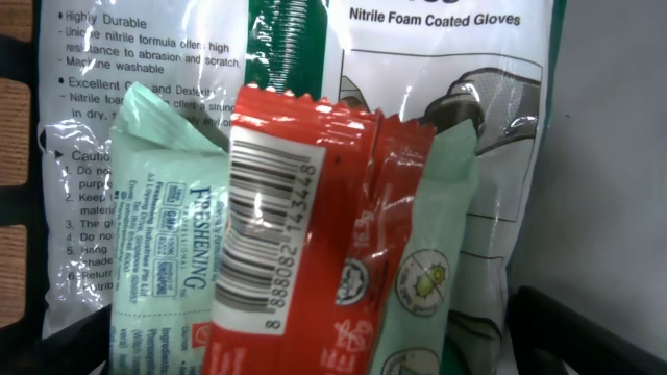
Where does the pale green wipes pack near (170, 167) sit relative to the end effector, in its frame, along all three axes, in cm? 3.1 cm to the left / 4.7 cm up / 1.0 cm back
For the fingers to point straight at the packet near (327, 160), how much horizontal and vertical travel is needed, in cm? 0.0 cm to the left / 5.2 cm up
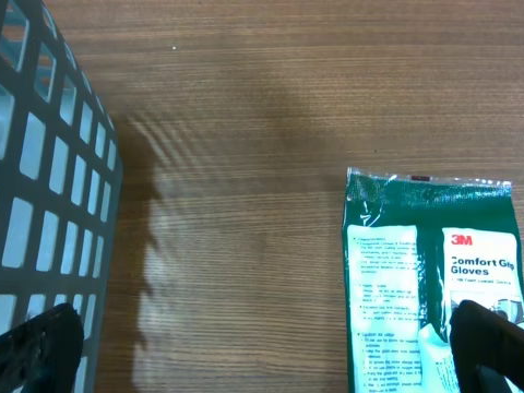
Where does the dark grid-walled basket near (20, 169) sit relative to the end effector, in its frame, along all three axes, in cm? 10.0 cm to the left / 1.9 cm up / 6.3 cm forward
